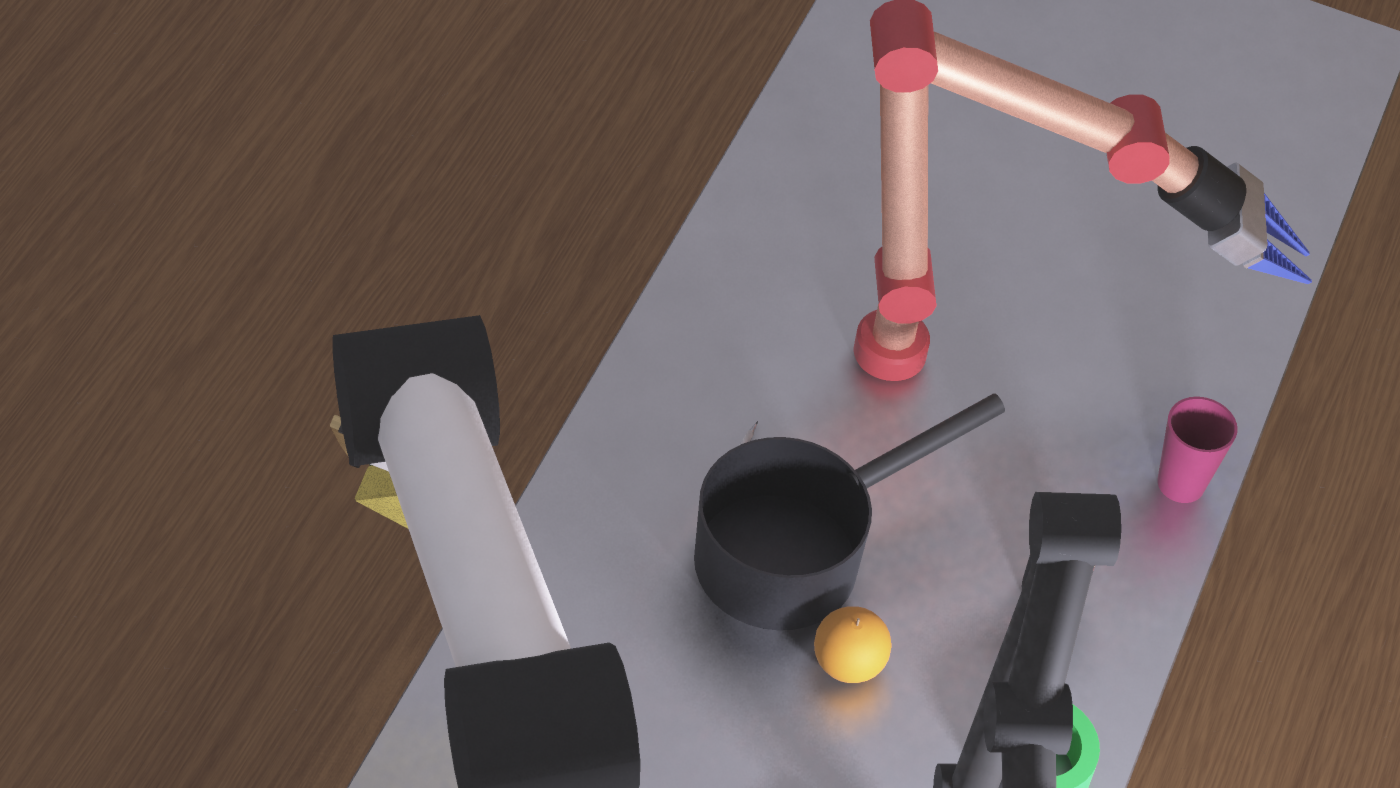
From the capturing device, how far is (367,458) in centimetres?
213.9

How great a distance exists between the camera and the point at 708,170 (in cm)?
430.1

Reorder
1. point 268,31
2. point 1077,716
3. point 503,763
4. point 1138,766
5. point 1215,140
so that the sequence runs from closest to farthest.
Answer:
point 503,763
point 1077,716
point 1215,140
point 1138,766
point 268,31

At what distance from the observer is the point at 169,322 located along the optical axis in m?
4.029

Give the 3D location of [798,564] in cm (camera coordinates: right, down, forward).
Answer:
(9.9, 17.1, 279.1)

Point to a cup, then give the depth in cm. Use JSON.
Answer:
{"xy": [1194, 447], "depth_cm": 280.0}

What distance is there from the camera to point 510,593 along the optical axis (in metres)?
1.929

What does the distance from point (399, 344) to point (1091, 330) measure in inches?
43.48

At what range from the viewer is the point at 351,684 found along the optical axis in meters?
3.676

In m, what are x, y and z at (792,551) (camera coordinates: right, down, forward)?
(0.093, 0.158, 2.800)

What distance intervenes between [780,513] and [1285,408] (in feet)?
4.904

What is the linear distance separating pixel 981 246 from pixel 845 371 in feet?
0.804

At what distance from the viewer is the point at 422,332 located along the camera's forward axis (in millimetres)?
2142

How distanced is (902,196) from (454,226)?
1552 millimetres

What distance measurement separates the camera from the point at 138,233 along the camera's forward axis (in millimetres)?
4129

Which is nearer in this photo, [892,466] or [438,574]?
[438,574]

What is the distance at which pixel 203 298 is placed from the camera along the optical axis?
4062mm

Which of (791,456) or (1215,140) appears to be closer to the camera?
(791,456)
